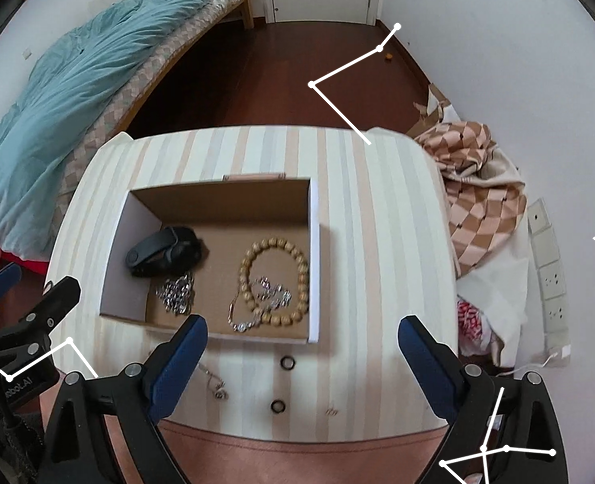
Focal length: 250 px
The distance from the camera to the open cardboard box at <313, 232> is 16.9 centimetres.
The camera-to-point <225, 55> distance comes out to 126.6 centimetres.
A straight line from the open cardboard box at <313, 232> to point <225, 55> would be 174.2 centimetres long.
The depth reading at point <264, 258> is 23.9 centimetres.
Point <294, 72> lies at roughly 111.1 centimetres from the camera.
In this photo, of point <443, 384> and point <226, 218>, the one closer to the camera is point <443, 384>.
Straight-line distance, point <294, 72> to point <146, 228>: 126.8 centimetres.
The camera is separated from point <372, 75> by 109.9 centimetres.
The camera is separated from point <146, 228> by 22.7 centimetres.
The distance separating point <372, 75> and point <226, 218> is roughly 133.2 centimetres.
